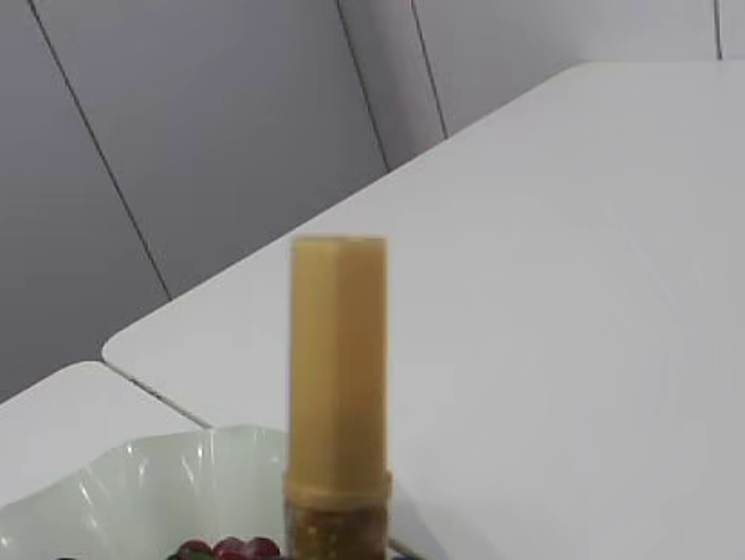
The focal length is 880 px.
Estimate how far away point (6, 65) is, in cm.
94.3
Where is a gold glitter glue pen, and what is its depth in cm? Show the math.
Position in the image: (336, 486)
Opposite edges: (291, 552), (383, 552)
Size in the image = 383 − 291 = 92 px
Actual size ≈ 1.1 cm
Depth = focal length × actual size / size in the image = 880 × 1.1 / 92 = 10.5 cm
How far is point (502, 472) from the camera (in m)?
0.42
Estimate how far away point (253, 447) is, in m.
0.42
